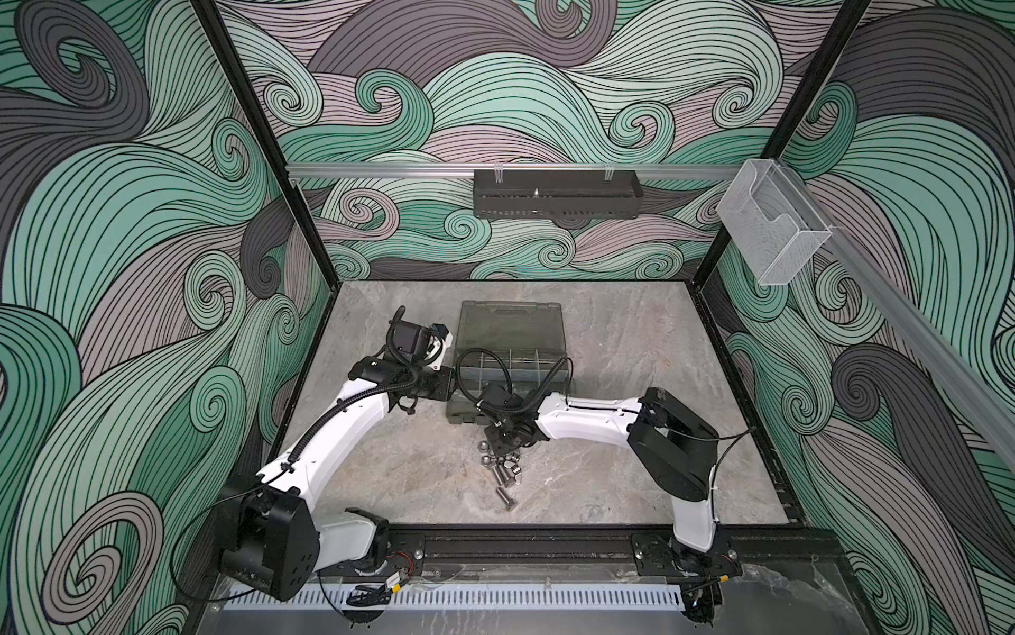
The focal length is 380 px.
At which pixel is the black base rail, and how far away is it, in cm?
(762, 550), 75.4 cm
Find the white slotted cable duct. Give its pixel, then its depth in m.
(656, 597), 0.709 m
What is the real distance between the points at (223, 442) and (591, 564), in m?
0.779
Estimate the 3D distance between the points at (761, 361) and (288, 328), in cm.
124.9
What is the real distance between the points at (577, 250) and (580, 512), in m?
0.732
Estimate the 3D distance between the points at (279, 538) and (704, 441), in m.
0.513
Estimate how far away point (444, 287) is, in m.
1.227
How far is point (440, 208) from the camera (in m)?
1.080
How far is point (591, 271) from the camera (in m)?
1.248
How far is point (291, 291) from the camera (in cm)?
103.6
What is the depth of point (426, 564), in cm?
74.1
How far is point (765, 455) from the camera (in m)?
0.906
